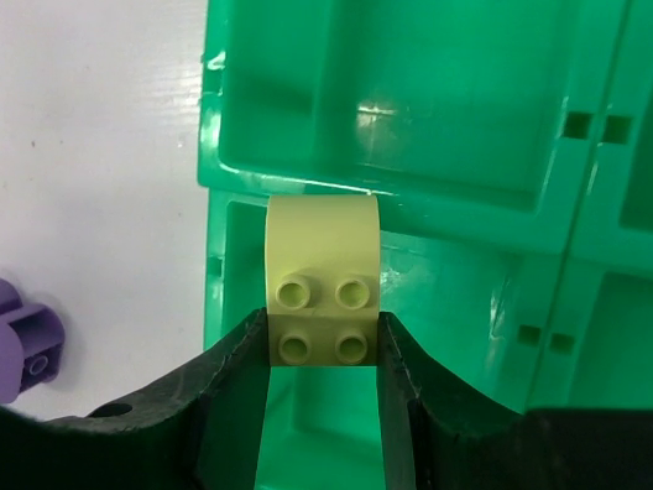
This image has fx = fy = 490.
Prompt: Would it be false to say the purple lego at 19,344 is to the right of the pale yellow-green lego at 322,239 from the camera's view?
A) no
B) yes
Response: B)

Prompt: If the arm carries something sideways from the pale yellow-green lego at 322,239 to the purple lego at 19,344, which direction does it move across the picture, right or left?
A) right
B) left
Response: B)

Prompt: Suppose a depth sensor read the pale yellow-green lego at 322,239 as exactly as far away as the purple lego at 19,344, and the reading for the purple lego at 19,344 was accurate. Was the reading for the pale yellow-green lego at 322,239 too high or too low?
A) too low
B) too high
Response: B)

